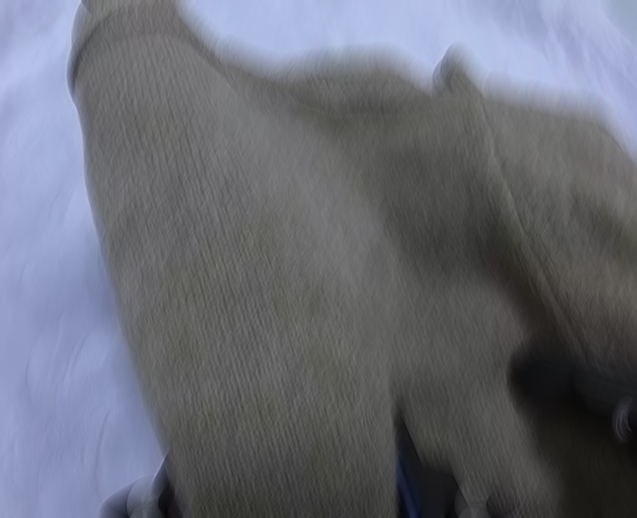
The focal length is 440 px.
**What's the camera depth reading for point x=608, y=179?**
The camera is 4.9 in from point x=608, y=179.

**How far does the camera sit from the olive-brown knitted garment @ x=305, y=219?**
3.9 in or so.

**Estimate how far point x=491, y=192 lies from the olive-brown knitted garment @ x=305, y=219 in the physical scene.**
They're about 2.5 in apart.

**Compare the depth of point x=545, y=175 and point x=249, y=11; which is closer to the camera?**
It looks like point x=545, y=175 is nearer.

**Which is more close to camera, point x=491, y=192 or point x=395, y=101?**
Point x=491, y=192, I think.

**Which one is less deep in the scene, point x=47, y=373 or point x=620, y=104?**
Point x=47, y=373, it seems.

